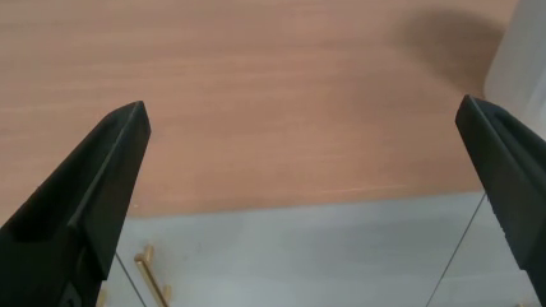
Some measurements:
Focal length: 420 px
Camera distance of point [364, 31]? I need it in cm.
58.5 cm
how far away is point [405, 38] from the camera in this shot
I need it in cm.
56.9 cm
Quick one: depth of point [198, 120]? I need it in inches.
18.2 in
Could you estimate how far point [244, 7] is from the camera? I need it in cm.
64.6 cm
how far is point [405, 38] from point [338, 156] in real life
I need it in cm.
25.1 cm
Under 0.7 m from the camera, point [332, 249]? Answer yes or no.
yes
